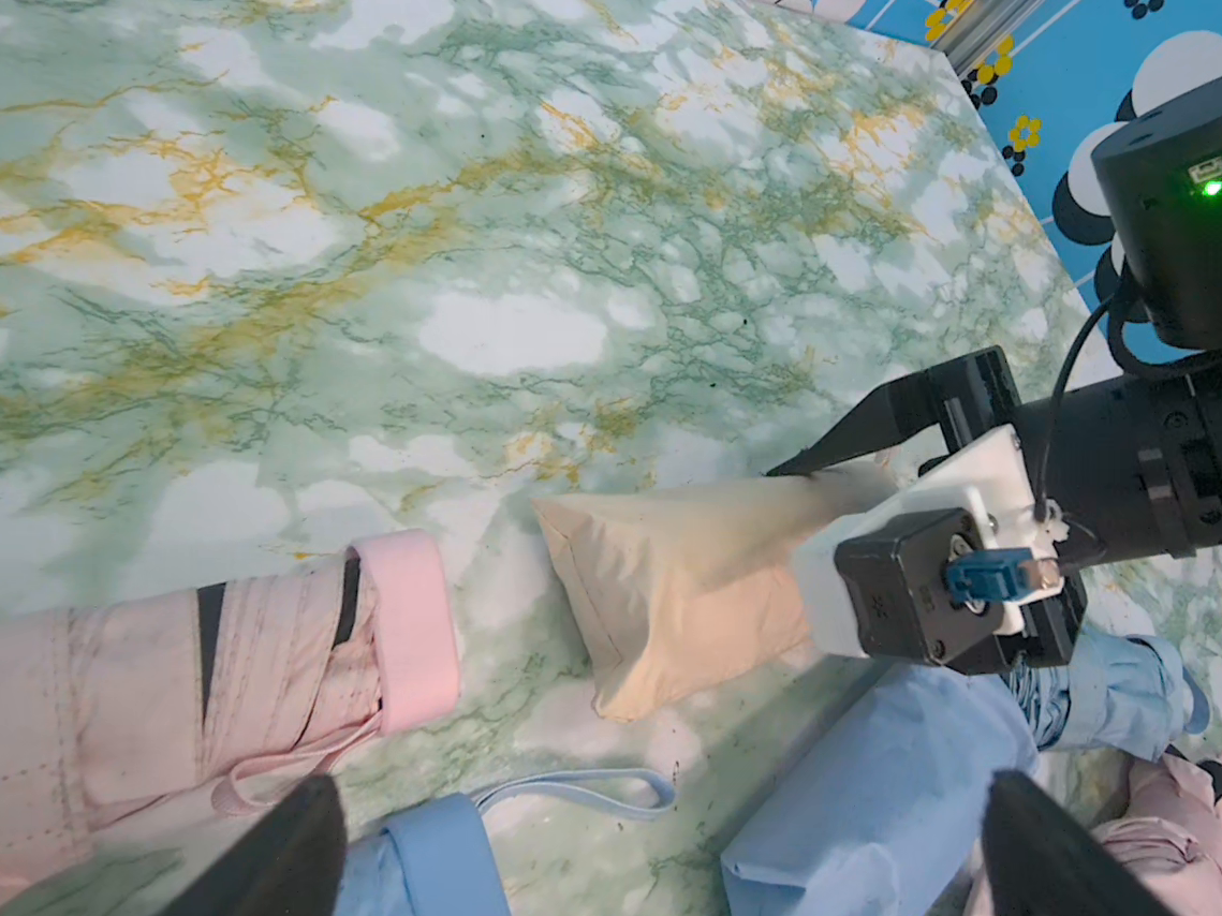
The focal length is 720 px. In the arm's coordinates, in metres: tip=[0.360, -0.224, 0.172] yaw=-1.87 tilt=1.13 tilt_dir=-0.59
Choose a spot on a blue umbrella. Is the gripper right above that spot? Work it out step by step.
Blue umbrella: at (433, 913)
Spot straight below the gripper: (389, 857)
Gap right in the image ≈ 0.012 m
Gap up in the image ≈ -0.012 m
Image right, in the arm's axes = (cos(yaw), sin(yaw)) = (cos(-1.87), sin(-1.87)) = (-0.295, -0.956)
Image up, in the arm's axes = (-sin(yaw), cos(yaw)) = (0.956, -0.295)
Move = gap right × image right + gap up × image up = 0.012 × (-0.295, -0.956) + (-0.012) × (0.956, -0.295) = (-0.015, -0.008) m
Target = tip + move = (0.360, -0.224) + (-0.015, -0.008) = (0.345, -0.232) m
Distance to move = √((-0.015)² + (-0.008)²) = 0.017 m
Lined up (within 0.02 m)? 0.017 < 0.02, so yes
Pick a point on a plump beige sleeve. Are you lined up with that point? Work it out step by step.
Plump beige sleeve: at (676, 577)
Spot straight below the gripper: (389, 857)
Gap right in the image ≈ 0.074 m
Gap up in the image ≈ 0.077 m
Image right, in the arm's axes = (cos(yaw), sin(yaw)) = (cos(-1.87), sin(-1.87)) = (-0.295, -0.956)
Image up, in the arm's axes = (-sin(yaw), cos(yaw)) = (0.956, -0.295)
Move = gap right × image right + gap up × image up = 0.074 × (-0.295, -0.956) + 0.077 × (0.956, -0.295) = (0.052, -0.093) m
Target = tip + move = (0.360, -0.224) + (0.052, -0.093) = (0.412, -0.317) m
Distance to move = √(0.052² + (-0.093)²) = 0.107 m
Lined up (within 0.02 m)? 0.107 ≥ 0.02, so no
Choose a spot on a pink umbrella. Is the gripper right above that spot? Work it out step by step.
Pink umbrella: at (88, 689)
Spot straight below the gripper: (389, 857)
Gap right in the image ≈ -0.077 m
Gap up in the image ≈ 0.028 m
Image right, in the arm's axes = (cos(yaw), sin(yaw)) = (cos(-1.87), sin(-1.87)) = (-0.295, -0.956)
Image up, in the arm's axes = (-sin(yaw), cos(yaw)) = (0.956, -0.295)
Move = gap right × image right + gap up × image up = -0.077 × (-0.295, -0.956) + 0.028 × (0.956, -0.295) = (0.049, 0.065) m
Target = tip + move = (0.360, -0.224) + (0.049, 0.065) = (0.409, -0.159) m
Distance to move = √(0.049² + 0.065²) = 0.081 m
Lined up (within 0.02 m)? 0.081 ≥ 0.02, so no
